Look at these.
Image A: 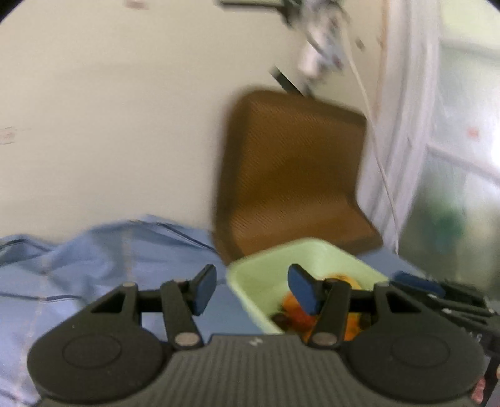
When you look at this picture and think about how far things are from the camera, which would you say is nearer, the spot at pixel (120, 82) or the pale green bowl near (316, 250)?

the spot at pixel (120, 82)

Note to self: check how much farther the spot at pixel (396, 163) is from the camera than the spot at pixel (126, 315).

~45.5cm

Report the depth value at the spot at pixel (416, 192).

~46.8cm

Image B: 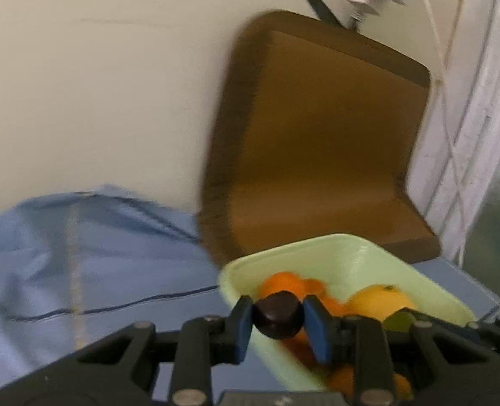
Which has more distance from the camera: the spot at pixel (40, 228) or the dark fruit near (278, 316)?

the spot at pixel (40, 228)

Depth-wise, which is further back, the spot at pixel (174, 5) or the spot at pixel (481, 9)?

the spot at pixel (481, 9)

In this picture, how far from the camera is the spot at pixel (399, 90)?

~41.7cm

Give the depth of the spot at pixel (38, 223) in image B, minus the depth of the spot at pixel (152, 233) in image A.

-8.9cm

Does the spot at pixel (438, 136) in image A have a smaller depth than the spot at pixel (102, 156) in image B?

nope

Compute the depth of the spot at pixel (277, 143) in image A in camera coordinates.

~37.9cm

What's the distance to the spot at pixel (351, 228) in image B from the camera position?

~42.8cm

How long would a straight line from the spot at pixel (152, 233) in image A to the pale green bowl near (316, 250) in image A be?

~26.0cm

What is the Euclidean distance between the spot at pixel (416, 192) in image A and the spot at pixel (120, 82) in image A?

~63.2cm

